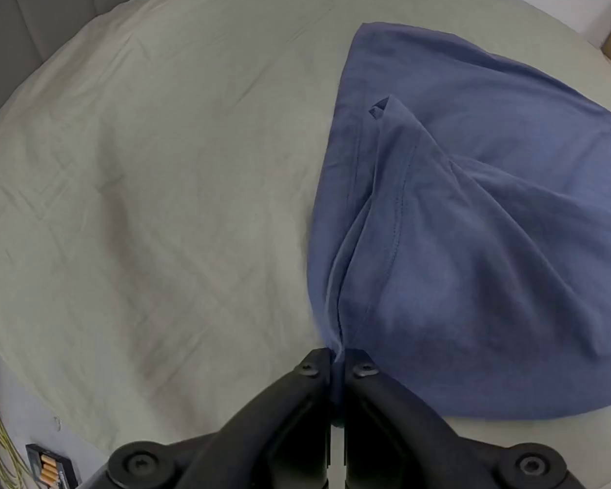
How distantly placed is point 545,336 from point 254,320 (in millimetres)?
154

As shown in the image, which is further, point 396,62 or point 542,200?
point 396,62

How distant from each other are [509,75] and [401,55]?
11.0cm

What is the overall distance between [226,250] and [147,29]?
35.2 cm

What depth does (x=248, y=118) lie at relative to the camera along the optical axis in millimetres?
165

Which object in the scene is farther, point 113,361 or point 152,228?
point 152,228

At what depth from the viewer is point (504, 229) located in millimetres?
125

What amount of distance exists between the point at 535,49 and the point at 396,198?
436 mm

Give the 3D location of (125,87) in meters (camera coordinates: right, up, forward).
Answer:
(-0.169, 0.139, 0.193)

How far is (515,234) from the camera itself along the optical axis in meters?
0.12

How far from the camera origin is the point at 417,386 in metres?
0.11

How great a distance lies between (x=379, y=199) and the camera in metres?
0.14

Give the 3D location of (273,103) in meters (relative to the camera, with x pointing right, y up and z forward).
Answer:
(-0.023, 0.095, 0.171)

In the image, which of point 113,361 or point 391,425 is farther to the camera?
point 113,361

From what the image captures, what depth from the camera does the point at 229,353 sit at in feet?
0.36

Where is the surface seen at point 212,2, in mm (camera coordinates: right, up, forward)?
(-143, 333, 276)

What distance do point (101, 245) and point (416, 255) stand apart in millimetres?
170

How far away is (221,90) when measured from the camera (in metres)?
0.18

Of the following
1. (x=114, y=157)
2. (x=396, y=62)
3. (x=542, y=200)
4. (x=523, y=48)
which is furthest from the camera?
(x=523, y=48)

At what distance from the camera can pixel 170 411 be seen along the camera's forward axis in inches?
3.90

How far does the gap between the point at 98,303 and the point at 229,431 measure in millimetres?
106

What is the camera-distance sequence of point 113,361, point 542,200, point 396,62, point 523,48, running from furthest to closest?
1. point 523,48
2. point 396,62
3. point 542,200
4. point 113,361

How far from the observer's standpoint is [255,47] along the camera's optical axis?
0.21 meters
